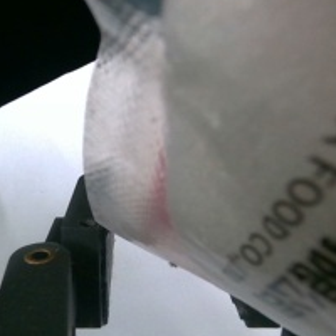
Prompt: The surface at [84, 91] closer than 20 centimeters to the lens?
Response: No.

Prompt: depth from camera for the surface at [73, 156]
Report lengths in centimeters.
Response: Roughly 31.9 centimeters.

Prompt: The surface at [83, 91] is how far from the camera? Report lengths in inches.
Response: Roughly 15.0 inches.

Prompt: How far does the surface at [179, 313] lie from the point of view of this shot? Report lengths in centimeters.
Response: Roughly 21.4 centimeters.

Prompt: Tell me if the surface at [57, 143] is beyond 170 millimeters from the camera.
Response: Yes.

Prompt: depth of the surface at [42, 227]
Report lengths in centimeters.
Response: Roughly 27.3 centimeters.

